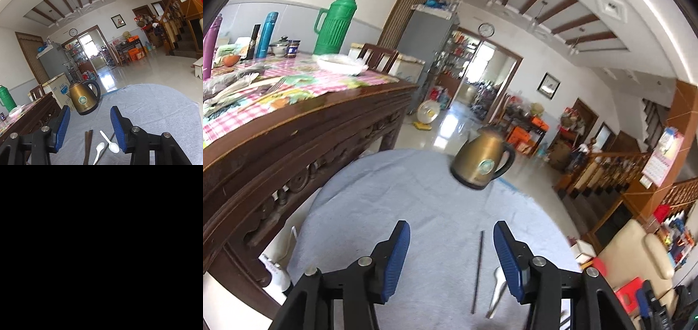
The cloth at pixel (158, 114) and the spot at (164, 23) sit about 2.95 m from each other.
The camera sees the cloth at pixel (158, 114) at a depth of 0.38 m.
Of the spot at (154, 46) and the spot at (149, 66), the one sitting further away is the spot at (154, 46).
